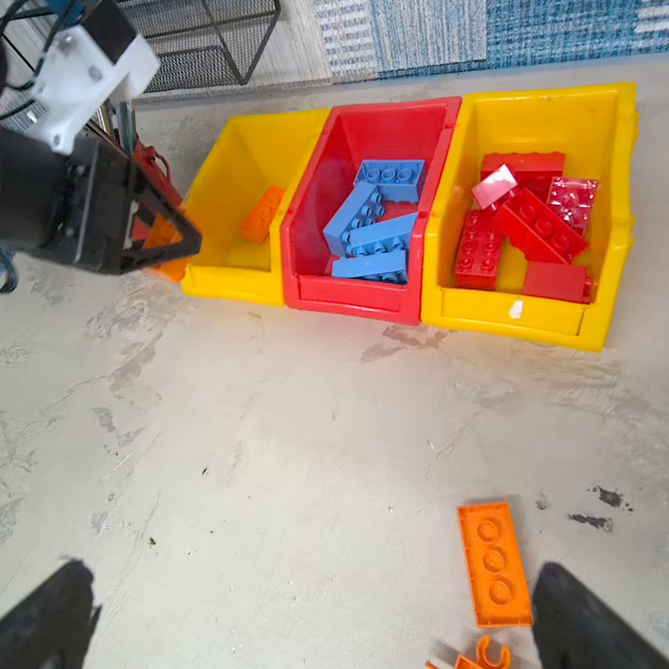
Prompt: Which side of the orange studded plastic brick located at (499,588) would you tap to send it away from the middle of the picture, left or right?
Response: left

Prompt: After a quarter turn to the right, which edge would the orange studded plastic brick located at (499,588) be closer to, the bottom or top?
Response: bottom

